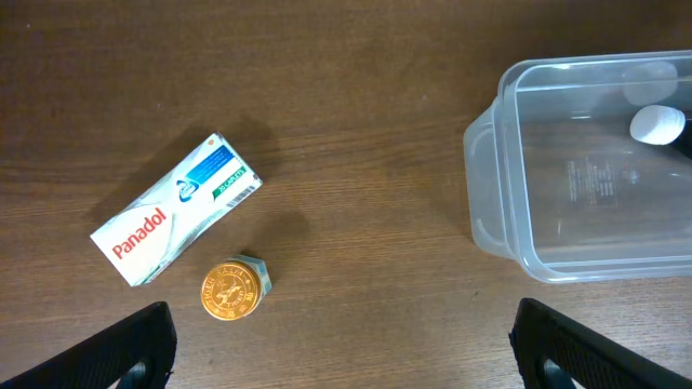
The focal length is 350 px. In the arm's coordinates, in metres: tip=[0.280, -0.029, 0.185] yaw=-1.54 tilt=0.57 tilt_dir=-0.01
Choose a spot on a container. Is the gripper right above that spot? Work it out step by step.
Container: pixel (580, 192)
Spot straight below the gripper: (339, 263)
Gap right in the picture ≈ 0.210 m
Gap up in the picture ≈ 0.063 m
Picture right, in the arm's axes = (cos(yaw), sin(yaw)) = (cos(-1.54), sin(-1.54)) = (0.031, -1.000)
Picture up, in the arm's axes = (-sin(yaw), cos(yaw)) = (1.000, 0.031)
Move = gap right · picture right + gap up · picture up = 0.210 · (0.031, -1.000) + 0.063 · (1.000, 0.031) = (0.070, -0.208) m
Goal = tip + move = (0.280, -0.029) + (0.070, -0.208) = (0.350, -0.237) m
Distance to move = √(0.070² + (-0.208)²) = 0.219 m
Lined up (within 0.02 m)? 0.219 ≥ 0.02, so no
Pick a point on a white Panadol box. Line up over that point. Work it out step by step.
White Panadol box: pixel (149, 232)
Spot straight below the gripper: (339, 263)
Gap right in the picture ≈ -0.138 m
Gap up in the picture ≈ 0.024 m
Picture right, in the arm's axes = (cos(yaw), sin(yaw)) = (cos(-1.54), sin(-1.54)) = (0.031, -1.000)
Picture up, in the arm's axes = (-sin(yaw), cos(yaw)) = (1.000, 0.031)
Move = gap right · picture right + gap up · picture up = -0.138 · (0.031, -1.000) + 0.024 · (1.000, 0.031) = (0.020, 0.139) m
Goal = tip + move = (0.280, -0.029) + (0.020, 0.139) = (0.300, 0.110) m
Distance to move = √(0.020² + 0.139²) = 0.140 m
Already lined up (within 0.02 m)? 0.140 ≥ 0.02, so no
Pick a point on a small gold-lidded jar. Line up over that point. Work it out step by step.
Small gold-lidded jar: pixel (236, 285)
Spot straight below the gripper: (339, 263)
Gap right in the picture ≈ -0.069 m
Gap up in the picture ≈ -0.011 m
Picture right, in the arm's axes = (cos(yaw), sin(yaw)) = (cos(-1.54), sin(-1.54)) = (0.031, -1.000)
Picture up, in the arm's axes = (-sin(yaw), cos(yaw)) = (1.000, 0.031)
Move = gap right · picture right + gap up · picture up = -0.069 · (0.031, -1.000) + (-0.011) · (1.000, 0.031) = (-0.013, 0.069) m
Goal = tip + move = (0.280, -0.029) + (-0.013, 0.069) = (0.267, 0.040) m
Distance to move = √((-0.013)² + 0.069²) = 0.070 m
Already lined up (within 0.02 m)? 0.070 ≥ 0.02, so no
